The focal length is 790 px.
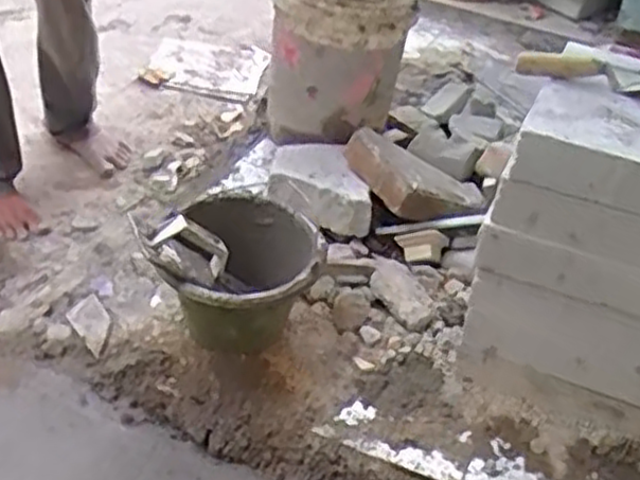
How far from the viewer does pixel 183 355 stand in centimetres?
121.6

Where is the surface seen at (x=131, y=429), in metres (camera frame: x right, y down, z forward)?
(-0.268, 0.272, 1.165)

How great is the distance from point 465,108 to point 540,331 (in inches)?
34.29

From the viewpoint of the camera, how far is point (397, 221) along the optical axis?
145.5 cm

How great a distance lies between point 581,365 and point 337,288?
42.7cm

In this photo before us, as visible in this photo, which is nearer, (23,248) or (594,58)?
(594,58)

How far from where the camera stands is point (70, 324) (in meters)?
1.32

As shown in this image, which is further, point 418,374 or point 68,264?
point 68,264

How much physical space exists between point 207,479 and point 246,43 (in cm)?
155.9

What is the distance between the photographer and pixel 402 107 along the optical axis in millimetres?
1910

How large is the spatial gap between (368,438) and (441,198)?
48.3cm

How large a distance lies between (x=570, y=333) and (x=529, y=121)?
31.9 centimetres

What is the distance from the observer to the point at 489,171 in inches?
63.39

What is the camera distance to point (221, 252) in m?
1.18

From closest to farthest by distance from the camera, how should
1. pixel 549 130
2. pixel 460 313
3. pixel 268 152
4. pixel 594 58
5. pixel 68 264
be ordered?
pixel 549 130, pixel 594 58, pixel 460 313, pixel 68 264, pixel 268 152

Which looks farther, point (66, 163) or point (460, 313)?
point (66, 163)

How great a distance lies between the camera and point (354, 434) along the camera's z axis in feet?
3.75

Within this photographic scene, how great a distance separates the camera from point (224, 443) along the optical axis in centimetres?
112.7

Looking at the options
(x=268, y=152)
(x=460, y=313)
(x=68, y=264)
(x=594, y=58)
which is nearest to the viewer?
(x=594, y=58)

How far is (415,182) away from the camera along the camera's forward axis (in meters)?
1.41

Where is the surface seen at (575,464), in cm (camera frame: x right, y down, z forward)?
(37.5, 33.0, 114.4)

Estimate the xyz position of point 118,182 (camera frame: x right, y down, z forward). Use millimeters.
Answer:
(-438, -125, 1768)

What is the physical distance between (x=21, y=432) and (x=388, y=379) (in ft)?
1.74
